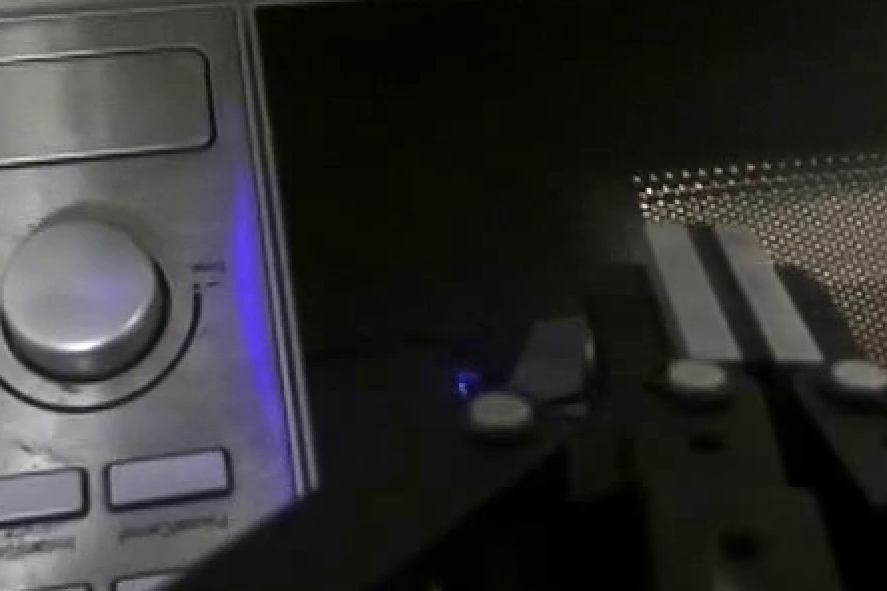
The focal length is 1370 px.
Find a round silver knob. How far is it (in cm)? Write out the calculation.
Pixel: (84, 296)
Endpoints: (82, 218), (82, 380)
Size in the image = 380 - 218 = 162 px
True size ~ 3.3 cm
Depth = focal length * true size / size in the image = 1370 * 3.3 / 162 = 27.9 cm
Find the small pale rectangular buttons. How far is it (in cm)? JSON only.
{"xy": [20, 500], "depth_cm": 25.6}
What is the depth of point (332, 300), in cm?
28.5
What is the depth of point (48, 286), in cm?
26.9
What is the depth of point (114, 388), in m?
0.268
